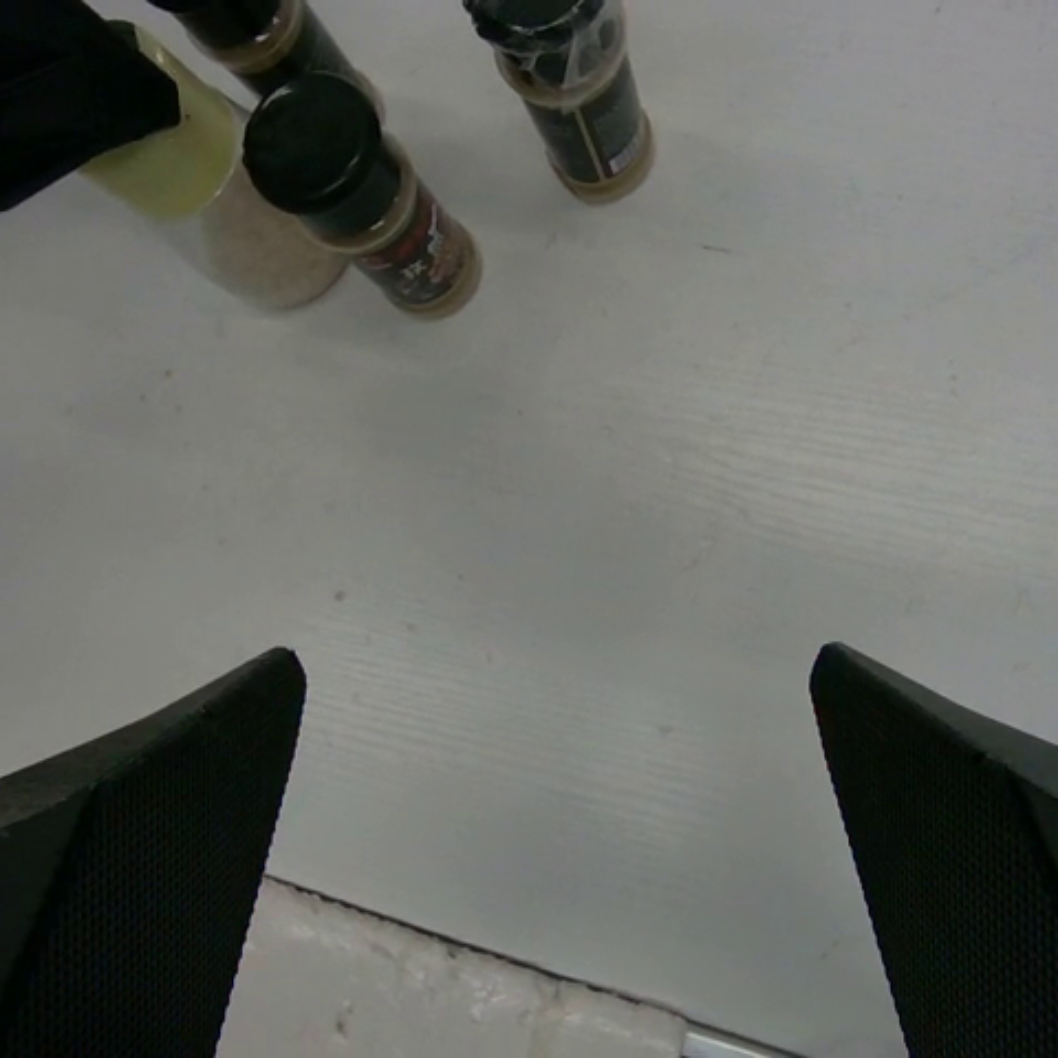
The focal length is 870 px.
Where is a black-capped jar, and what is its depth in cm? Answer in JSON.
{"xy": [320, 159], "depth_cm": 23.5}
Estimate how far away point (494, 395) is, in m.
0.33
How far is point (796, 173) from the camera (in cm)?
31.1
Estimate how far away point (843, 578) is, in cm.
30.0
